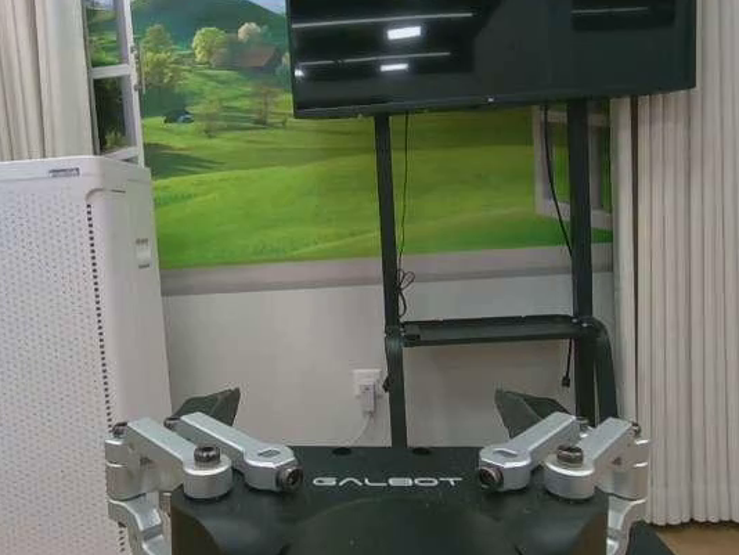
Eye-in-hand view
Estimate, in the real 3D scene, the distance from the spot at pixel column 660, row 438 to the spot at pixel column 450, row 184.
A) 0.89 m B) 1.73 m C) 3.35 m
Answer:
A
Estimate, in the real 3D scene, the distance from the spot at pixel column 280, row 350 to the spot at pixel column 103, row 3.
A) 1.20 m B) 2.08 m C) 0.69 m D) 3.63 m
Answer:
A
Estimate, in the real 3D scene, the distance from the spot at pixel column 731, row 528 to the spot at pixel column 699, row 241.
A) 1.36 m B) 2.34 m C) 0.79 m
Answer:
C
How far away does the spot at pixel column 450, row 184 sit from the point where this was shot?
A) 2.30 m B) 1.60 m
Answer:
B
